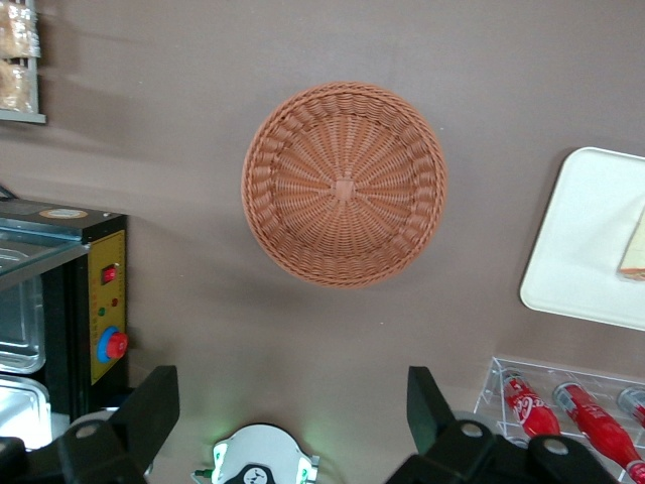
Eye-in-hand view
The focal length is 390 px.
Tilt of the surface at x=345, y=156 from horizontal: 2 degrees
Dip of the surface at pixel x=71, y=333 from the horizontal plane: 19 degrees
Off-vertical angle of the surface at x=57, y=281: 77 degrees
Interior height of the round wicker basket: 4.6 centimetres
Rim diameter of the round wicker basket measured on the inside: 27.5 centimetres
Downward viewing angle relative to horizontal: 76 degrees
